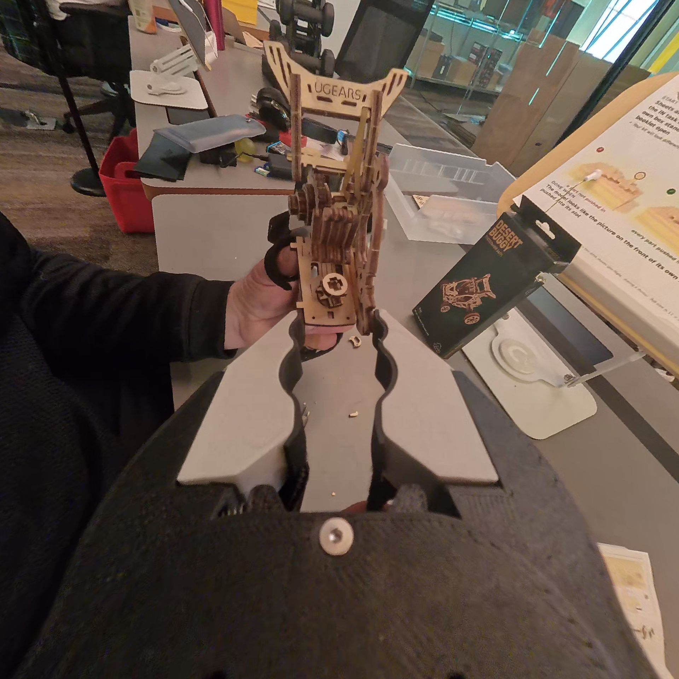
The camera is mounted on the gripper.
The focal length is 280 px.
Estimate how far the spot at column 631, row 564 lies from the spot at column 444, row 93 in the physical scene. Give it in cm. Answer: approximately 583.0 cm
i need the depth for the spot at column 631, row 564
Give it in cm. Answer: approximately 27.8 cm
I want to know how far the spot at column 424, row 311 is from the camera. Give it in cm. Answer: approximately 42.8 cm
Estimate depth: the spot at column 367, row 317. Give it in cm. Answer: approximately 13.8 cm
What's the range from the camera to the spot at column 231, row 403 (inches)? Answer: approximately 3.2 in
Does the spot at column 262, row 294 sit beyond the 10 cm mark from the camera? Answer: yes
